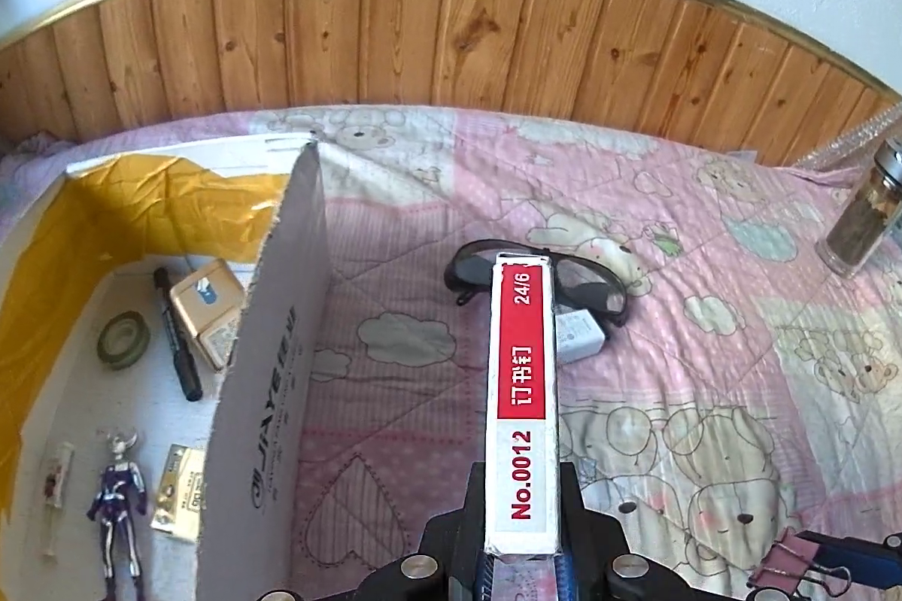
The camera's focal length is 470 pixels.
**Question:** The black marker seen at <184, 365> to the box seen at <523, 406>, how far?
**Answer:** ~27.0cm

